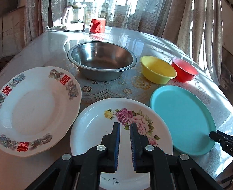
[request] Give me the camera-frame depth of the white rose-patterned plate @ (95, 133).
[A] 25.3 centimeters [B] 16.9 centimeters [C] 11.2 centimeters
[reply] B
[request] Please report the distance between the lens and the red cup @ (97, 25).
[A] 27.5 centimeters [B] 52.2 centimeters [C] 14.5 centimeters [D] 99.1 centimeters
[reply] B
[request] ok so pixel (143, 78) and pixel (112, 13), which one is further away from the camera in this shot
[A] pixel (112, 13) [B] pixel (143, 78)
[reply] A
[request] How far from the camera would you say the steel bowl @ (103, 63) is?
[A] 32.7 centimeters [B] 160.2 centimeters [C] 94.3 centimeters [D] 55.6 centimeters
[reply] A
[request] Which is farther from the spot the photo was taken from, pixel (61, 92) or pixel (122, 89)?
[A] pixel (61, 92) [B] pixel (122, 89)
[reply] B
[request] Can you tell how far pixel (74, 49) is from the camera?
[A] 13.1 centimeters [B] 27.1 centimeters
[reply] B
